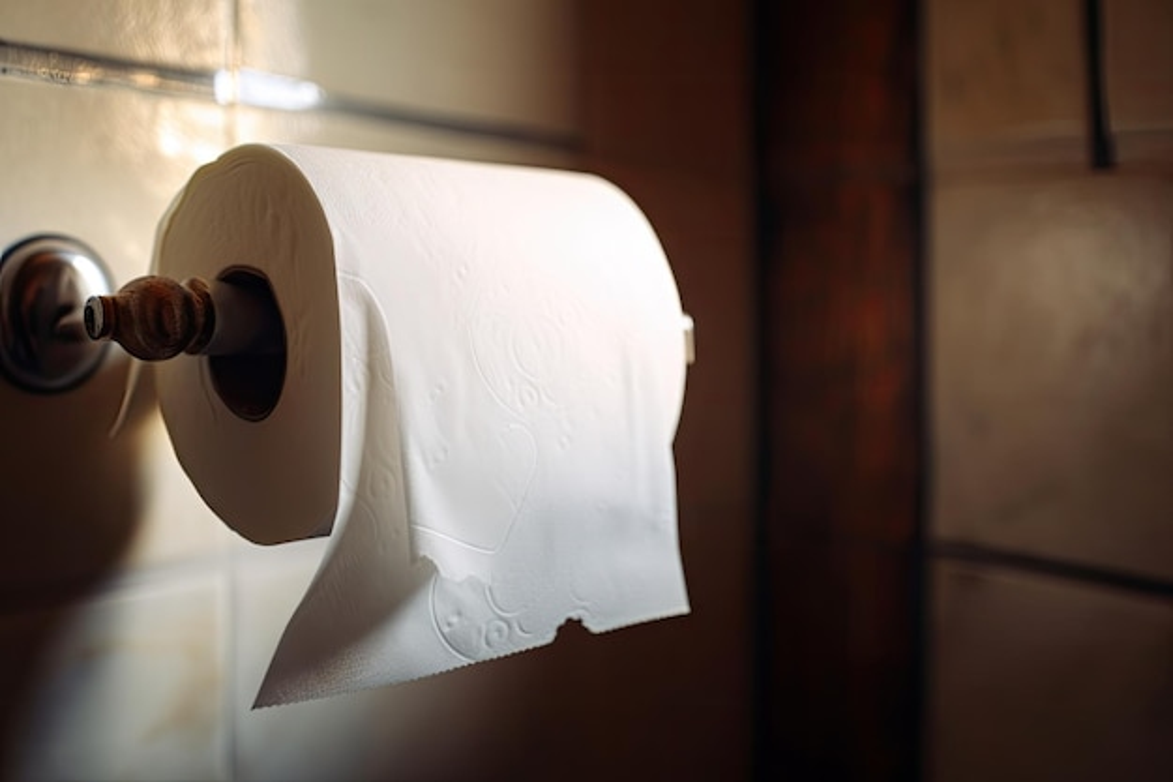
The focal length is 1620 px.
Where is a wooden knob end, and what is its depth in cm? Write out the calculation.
Location: (154, 317)
Edges: (85, 319), (214, 315)
Size in the image = sqrt((214 - 85)^2 + (319 - 315)^2) = 129 px
Real size: about 3.3 cm
Distance = focal length * real size / size in the image = 1620 * 3.3 / 129 = 41.4 cm
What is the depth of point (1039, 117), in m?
0.553
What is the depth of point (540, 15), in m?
0.573
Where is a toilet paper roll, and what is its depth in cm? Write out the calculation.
Location: (437, 404)
Edges: (310, 149), (553, 636)
Size in the image = sqrt((553 - 310)^2 + (636 - 149)^2) = 544 px
Real size: about 14.5 cm
Distance = focal length * real size / size in the image = 1620 * 14.5 / 544 = 43.2 cm
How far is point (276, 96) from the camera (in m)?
0.509
